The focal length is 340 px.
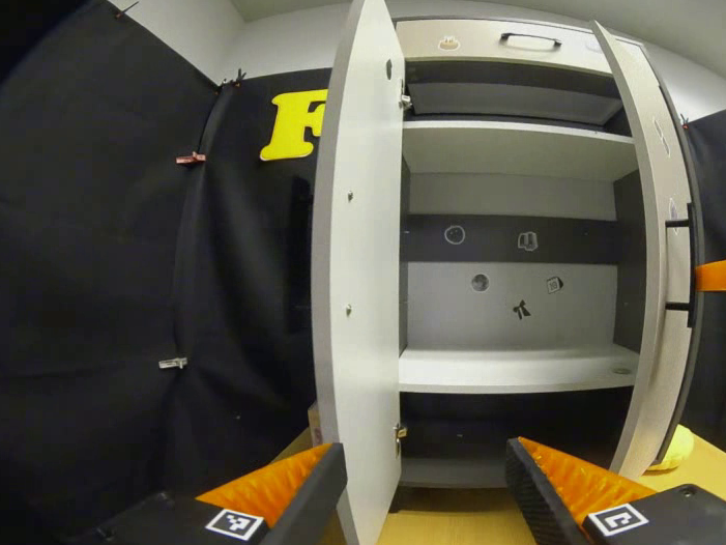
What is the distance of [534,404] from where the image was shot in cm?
62.1

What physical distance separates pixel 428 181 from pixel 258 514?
2.413 feet

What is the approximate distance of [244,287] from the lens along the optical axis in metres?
1.00

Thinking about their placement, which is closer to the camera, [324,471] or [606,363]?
[324,471]

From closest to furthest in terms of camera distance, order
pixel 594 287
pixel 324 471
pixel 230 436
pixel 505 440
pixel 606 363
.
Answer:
1. pixel 324 471
2. pixel 606 363
3. pixel 505 440
4. pixel 594 287
5. pixel 230 436

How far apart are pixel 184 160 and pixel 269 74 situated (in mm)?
529

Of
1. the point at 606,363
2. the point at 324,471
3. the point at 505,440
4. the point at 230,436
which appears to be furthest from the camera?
the point at 230,436

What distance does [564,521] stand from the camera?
2.24 inches

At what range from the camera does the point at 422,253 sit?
0.71 m

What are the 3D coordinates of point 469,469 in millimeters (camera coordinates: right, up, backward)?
(166, -381, -447)

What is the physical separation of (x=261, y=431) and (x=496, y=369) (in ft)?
2.83

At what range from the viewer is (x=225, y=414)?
961 millimetres

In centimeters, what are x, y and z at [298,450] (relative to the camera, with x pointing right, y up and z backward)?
(-20.4, -55.6, -79.8)

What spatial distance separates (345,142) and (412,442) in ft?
1.95

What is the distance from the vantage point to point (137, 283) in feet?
2.54

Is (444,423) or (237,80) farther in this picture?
(237,80)

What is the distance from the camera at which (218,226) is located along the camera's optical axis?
100.0cm

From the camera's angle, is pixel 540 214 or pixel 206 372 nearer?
pixel 540 214

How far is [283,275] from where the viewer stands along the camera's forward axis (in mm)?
999

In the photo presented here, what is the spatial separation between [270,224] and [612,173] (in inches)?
37.35

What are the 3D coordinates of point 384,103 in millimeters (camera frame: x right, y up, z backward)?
(17, 236, -357)

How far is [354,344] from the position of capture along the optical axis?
26.7 cm

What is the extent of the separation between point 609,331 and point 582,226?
0.947 feet
